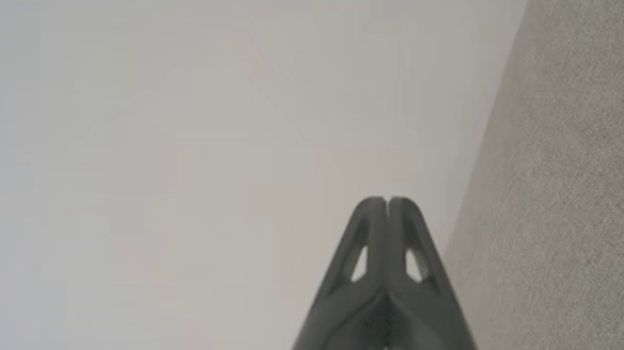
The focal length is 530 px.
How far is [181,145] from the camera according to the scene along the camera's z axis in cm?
58.1

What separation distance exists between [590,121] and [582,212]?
0.044 metres

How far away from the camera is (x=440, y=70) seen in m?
0.535

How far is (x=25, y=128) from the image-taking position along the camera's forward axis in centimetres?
58.9

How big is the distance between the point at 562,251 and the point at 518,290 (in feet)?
0.188

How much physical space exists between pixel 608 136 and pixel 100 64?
0.481 meters

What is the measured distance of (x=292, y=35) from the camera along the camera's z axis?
1.712ft

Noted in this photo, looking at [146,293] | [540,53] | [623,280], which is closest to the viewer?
[623,280]

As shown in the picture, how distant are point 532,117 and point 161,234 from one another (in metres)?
0.467

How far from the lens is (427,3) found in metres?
0.507

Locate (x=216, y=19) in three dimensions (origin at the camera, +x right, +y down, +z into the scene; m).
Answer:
(-0.093, -0.151, 0.518)

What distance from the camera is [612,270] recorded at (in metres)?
0.209

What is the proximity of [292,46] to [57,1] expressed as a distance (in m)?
0.222

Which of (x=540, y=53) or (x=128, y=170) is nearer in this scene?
(x=540, y=53)

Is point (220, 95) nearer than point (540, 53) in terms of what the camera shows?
No

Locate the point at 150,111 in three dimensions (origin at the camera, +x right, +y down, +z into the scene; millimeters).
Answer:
(-165, -66, 565)

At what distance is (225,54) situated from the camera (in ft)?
1.747

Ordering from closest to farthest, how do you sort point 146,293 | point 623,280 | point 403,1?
1. point 623,280
2. point 403,1
3. point 146,293

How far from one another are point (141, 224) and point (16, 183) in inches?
5.51

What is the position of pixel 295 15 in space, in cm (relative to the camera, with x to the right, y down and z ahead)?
(-1.7, -15.6, 51.3)

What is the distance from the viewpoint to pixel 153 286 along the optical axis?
68.8 cm

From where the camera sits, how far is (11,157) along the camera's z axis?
0.607 m
